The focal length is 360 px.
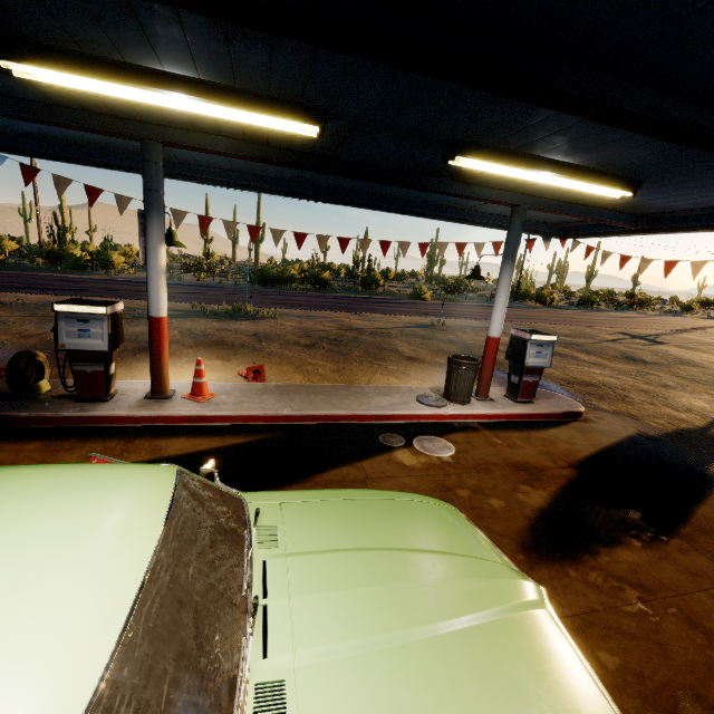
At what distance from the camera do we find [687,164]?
435cm

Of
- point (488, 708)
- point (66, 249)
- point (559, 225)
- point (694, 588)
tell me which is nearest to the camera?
point (488, 708)

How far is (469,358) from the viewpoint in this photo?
24.5 feet

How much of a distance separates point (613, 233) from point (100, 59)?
9.75 m

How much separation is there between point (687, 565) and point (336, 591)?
13.8ft

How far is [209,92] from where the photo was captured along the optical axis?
362 cm

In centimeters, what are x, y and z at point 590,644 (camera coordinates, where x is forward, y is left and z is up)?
(283, -185, -228)

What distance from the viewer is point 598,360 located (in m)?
13.2

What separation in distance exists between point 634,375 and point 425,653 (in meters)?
13.5

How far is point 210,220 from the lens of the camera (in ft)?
24.9

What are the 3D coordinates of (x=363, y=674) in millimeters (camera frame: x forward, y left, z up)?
(1549, -27, -1377)

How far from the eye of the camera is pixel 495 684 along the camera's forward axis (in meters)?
1.59

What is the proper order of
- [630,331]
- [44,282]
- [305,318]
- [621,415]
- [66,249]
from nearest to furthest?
[621,415] < [305,318] < [44,282] < [630,331] < [66,249]

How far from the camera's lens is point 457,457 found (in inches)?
217

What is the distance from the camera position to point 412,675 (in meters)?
1.57

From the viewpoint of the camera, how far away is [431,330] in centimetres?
1516

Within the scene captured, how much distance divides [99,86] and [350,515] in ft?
14.9

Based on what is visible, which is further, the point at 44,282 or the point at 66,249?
the point at 66,249

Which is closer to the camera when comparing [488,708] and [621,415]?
[488,708]

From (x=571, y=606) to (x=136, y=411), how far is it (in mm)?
5901

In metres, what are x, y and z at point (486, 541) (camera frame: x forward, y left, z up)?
(2.64, -0.96, -1.37)

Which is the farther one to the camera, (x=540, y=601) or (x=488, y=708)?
(x=540, y=601)

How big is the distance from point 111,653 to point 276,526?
1221 millimetres
